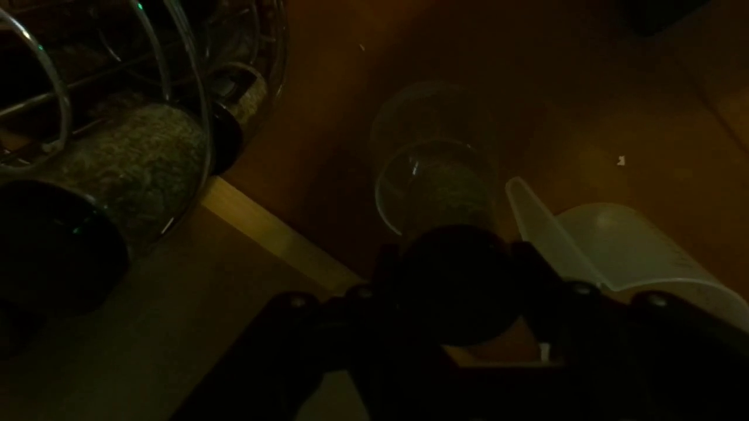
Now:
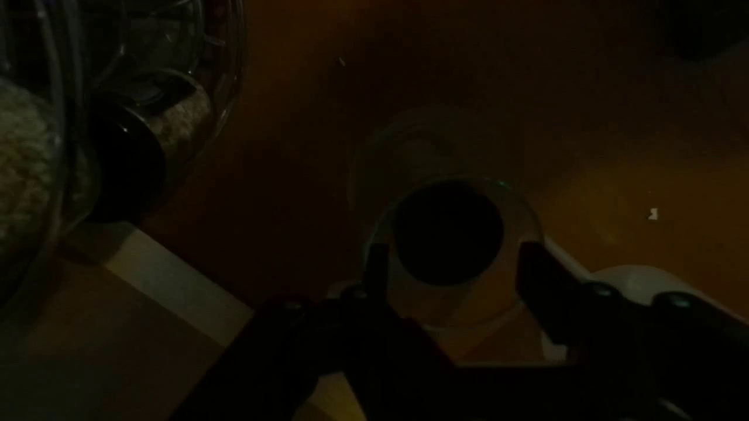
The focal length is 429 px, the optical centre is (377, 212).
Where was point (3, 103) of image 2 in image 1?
[172, 119]
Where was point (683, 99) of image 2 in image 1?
[643, 65]
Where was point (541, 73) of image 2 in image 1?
[521, 49]
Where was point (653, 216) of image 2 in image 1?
[621, 162]
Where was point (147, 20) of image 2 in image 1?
[220, 26]
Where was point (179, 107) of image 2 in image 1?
[247, 94]
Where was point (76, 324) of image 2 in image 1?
[189, 241]
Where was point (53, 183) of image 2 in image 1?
[199, 160]
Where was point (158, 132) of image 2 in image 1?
[235, 114]
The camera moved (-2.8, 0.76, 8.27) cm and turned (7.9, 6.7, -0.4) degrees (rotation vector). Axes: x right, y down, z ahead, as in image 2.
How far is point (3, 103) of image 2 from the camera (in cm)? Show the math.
In image 1: (172, 119)
Lens distortion: small
Without the rotation = (172, 119) rotated by (-7.9, -6.7, 0.4) degrees = (112, 174)
Parallax in x = 112 − 3 = 109 px
Pixels from centre = 112 − 377 = -265 px
Depth = (focal length × move right − pixels from centre × move ahead) / parallax = (429 × (-2.8) − (-265) × 8.27) / 109 = (-1201.2 − (-2191.55)) / 109 = 990.35 / 109 = 9.1 cm
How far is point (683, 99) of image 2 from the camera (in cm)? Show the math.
In image 1: (643, 65)
Lens distortion: small
Without the rotation = (643, 65) rotated by (-7.9, -6.7, 0.4) degrees = (571, 137)
Parallax in x = 571 − 683 = -112 px
Pixels from centre = 571 − 377 = 194 px
Depth = (focal length × move right − pixels from centre × move ahead) / parallax = (429 × (-2.8) − 194 × 8.27) / (-112) = (-1201.2 − 1604.38) / (-112) = -2805.58 / (-112) = 25.0 cm
